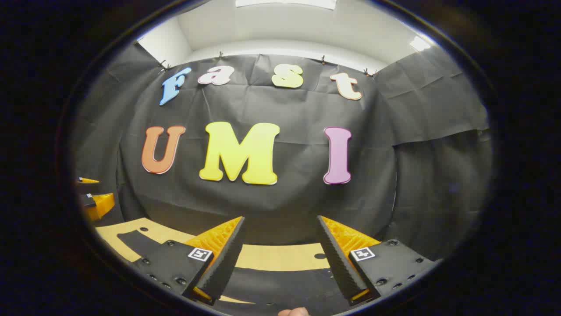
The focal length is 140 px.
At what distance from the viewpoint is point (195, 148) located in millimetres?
584

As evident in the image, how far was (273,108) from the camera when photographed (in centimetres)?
66.6

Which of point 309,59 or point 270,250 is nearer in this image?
point 270,250

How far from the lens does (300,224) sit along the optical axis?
0.599 metres

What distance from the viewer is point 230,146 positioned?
0.603 m

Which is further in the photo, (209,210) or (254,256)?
(209,210)

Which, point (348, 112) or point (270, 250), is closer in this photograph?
point (270, 250)

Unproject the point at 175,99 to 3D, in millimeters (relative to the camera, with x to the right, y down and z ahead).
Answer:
(-640, -426, 599)

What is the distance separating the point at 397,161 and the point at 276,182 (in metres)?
0.795

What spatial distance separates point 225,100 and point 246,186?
0.507 meters

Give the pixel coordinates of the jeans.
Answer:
(280, 282)

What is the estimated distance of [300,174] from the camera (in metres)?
0.617

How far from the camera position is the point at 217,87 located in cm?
64.5

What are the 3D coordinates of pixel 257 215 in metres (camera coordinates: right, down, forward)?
(-0.105, 0.267, 0.570)

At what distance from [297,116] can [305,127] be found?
77 millimetres

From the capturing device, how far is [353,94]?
0.763 metres

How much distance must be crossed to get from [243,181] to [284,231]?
1.070 ft

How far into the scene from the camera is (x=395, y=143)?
2.295ft
